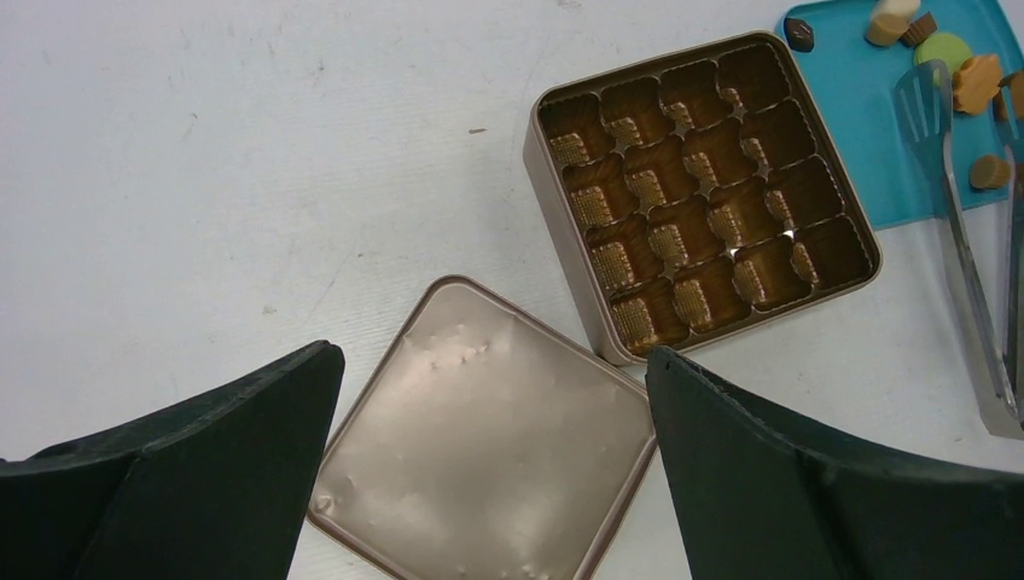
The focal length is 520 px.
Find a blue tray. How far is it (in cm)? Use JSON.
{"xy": [851, 69], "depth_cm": 40.9}
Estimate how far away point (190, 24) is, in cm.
38.3
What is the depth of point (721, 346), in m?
0.368
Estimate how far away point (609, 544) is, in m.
0.339
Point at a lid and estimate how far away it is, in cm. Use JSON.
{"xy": [488, 453], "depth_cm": 34.4}
